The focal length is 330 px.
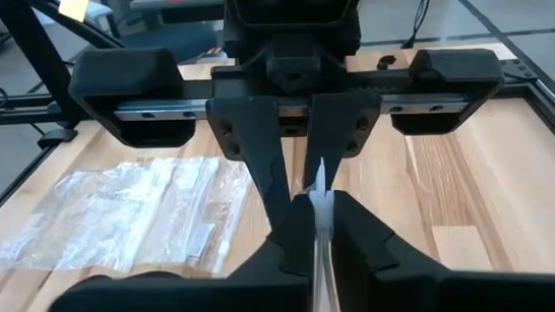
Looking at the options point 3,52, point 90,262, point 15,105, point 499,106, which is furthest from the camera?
point 3,52

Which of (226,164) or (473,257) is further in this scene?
(226,164)

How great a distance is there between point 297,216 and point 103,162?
0.487 metres

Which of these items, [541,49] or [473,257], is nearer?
[473,257]

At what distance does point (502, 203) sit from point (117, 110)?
0.372m

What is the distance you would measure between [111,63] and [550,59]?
263.8 centimetres

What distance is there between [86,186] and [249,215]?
24.1cm

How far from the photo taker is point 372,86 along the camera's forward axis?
152 mm

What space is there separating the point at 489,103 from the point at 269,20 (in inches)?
18.16

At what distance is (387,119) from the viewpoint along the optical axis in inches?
18.68

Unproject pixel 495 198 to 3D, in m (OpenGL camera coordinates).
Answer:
(0.236, -0.046, -0.348)

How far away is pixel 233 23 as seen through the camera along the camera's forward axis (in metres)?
0.142

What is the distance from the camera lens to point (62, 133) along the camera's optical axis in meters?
0.558

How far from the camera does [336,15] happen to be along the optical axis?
0.136 meters

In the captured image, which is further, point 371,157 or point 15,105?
point 15,105

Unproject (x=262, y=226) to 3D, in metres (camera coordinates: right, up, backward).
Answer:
(-0.016, -0.077, -0.366)

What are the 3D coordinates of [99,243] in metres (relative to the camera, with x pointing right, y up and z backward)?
(-0.200, -0.098, -0.377)

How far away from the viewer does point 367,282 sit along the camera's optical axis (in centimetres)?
6.4

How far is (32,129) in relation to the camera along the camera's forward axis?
0.605 metres

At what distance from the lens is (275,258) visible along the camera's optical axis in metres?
0.064

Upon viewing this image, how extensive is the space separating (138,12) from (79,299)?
94.1 centimetres

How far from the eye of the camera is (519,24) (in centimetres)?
238.4

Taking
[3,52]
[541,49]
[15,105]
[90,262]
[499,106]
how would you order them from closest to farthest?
[90,262] → [499,106] → [15,105] → [541,49] → [3,52]
